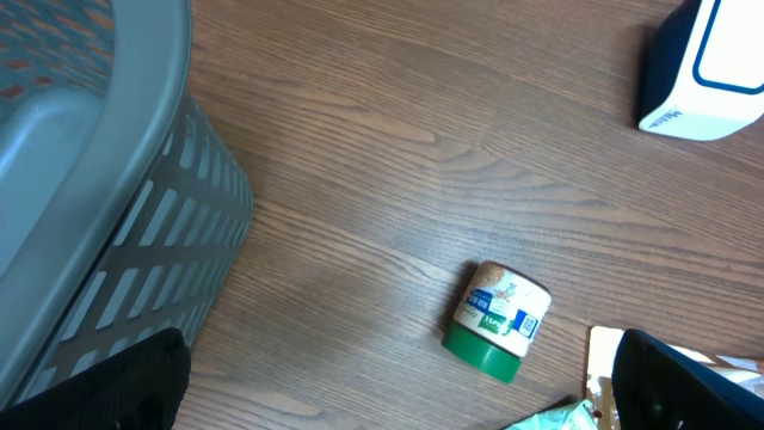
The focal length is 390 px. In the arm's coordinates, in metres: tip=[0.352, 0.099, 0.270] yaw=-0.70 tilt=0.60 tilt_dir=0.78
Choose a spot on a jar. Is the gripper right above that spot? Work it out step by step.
Jar: pixel (492, 330)
Going straight down, the gripper lands at: (363, 291)
Error right in the picture ~ 0.101 m
Error up in the picture ~ -0.027 m
Picture right, in the arm's axes = (cos(yaw), sin(yaw)) = (cos(-0.70), sin(-0.70)) = (0.765, -0.644)
Picture up, in the arm's axes = (-sin(yaw), cos(yaw)) = (0.644, 0.765)
Move = error right * picture right + error up * picture up = 0.101 * (0.765, -0.644) + (-0.027) * (0.644, 0.765) = (0.060, -0.086) m
New position = tip + move = (0.352, 0.099) + (0.060, -0.086) = (0.412, 0.013) m
Length of the move = sqrt(0.060**2 + (-0.086)**2) = 0.105 m
Lined up (within 0.02 m)? 0.105 >= 0.02, so no
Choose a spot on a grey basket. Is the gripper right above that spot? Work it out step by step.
Grey basket: pixel (75, 96)
Going straight down, the gripper lands at: (363, 291)
Error right in the picture ~ -0.259 m
Error up in the picture ~ 0.170 m
Picture right, in the arm's axes = (cos(yaw), sin(yaw)) = (cos(-0.70), sin(-0.70)) = (0.765, -0.644)
Picture up, in the arm's axes = (-sin(yaw), cos(yaw)) = (0.644, 0.765)
Move = error right * picture right + error up * picture up = -0.259 * (0.765, -0.644) + 0.170 * (0.644, 0.765) = (-0.089, 0.297) m
New position = tip + move = (0.352, 0.099) + (-0.089, 0.297) = (0.263, 0.396) m
Length of the move = sqrt((-0.089)**2 + 0.297**2) = 0.310 m
Lined up (within 0.02 m)? 0.310 >= 0.02, so no
